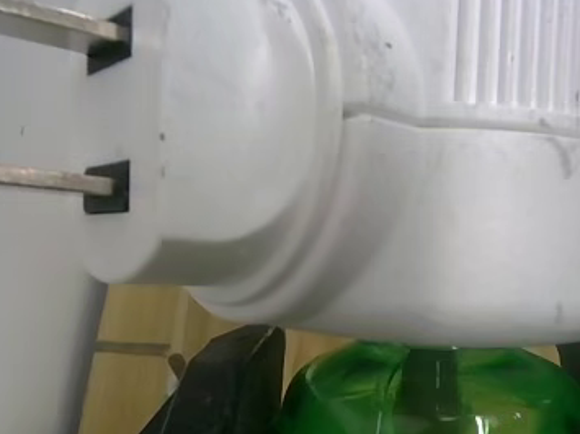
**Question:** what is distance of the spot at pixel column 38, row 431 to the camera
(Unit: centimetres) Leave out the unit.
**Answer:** 33.2

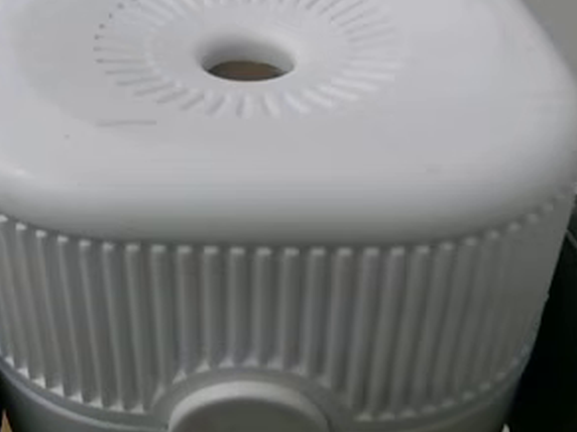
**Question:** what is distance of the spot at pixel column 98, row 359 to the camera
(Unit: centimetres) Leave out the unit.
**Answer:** 6.3

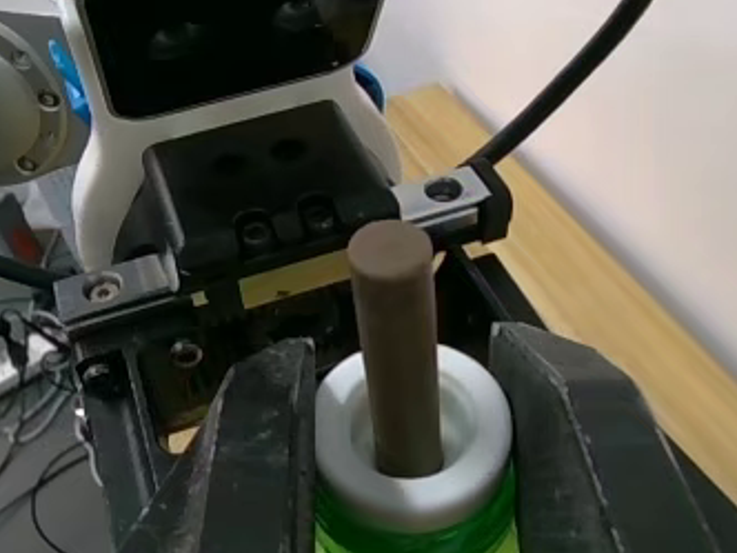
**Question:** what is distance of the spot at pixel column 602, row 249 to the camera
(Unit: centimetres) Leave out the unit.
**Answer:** 47.7

